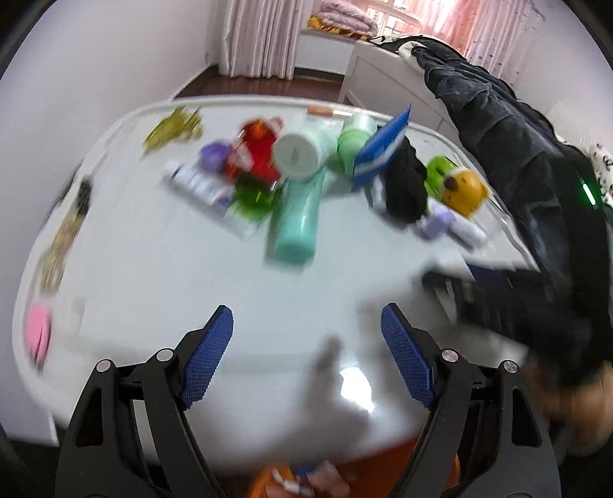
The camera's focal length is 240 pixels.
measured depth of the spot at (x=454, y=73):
41.1 cm.
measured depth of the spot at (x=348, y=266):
18.4 cm.
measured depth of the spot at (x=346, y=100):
116.2 cm.
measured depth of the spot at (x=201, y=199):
18.5 cm.
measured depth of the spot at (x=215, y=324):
9.4 cm.
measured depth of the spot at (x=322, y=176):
21.6 cm.
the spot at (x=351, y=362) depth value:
14.0 cm.
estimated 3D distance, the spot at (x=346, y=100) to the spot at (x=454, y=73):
85.9 cm.
